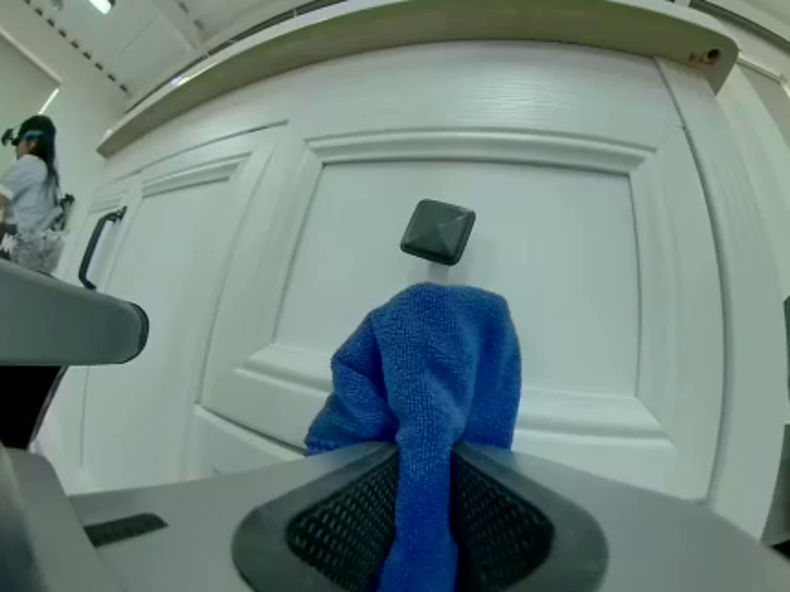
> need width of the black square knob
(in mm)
30 millimeters.
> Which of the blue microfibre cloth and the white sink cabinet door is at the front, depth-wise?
The blue microfibre cloth.
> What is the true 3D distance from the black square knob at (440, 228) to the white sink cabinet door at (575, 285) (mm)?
71 millimeters.
